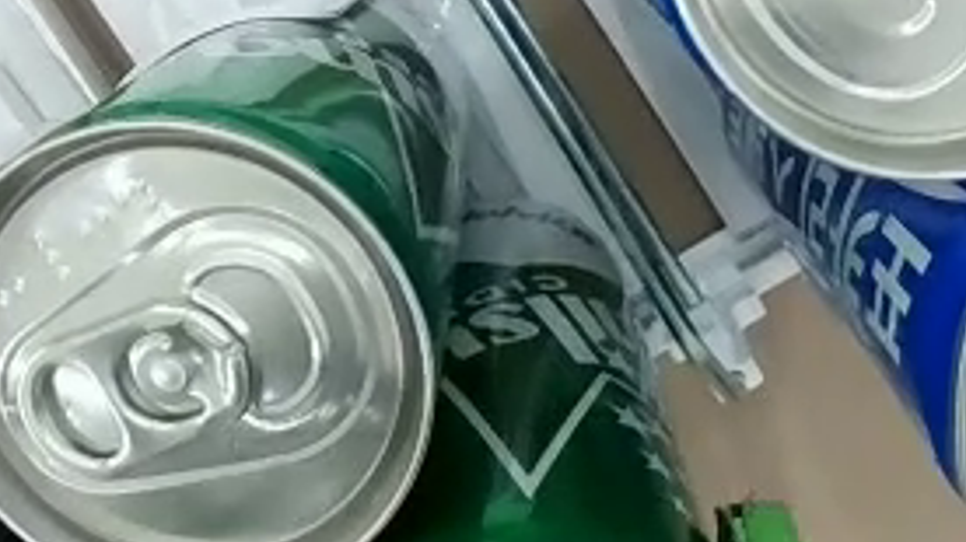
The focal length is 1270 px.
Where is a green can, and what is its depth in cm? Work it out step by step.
Location: (187, 309)
Opposite edges: (90, 116), (383, 521)
Size in the image = sqrt((383 - 90)^2 + (521 - 116)^2) = 500 px
Actual size ≈ 4.7 cm
Depth = focal length * actual size / size in the image = 1270 * 4.7 / 500 = 11.9 cm
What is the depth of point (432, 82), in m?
0.23
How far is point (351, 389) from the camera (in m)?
0.12
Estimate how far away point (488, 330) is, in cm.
16.6
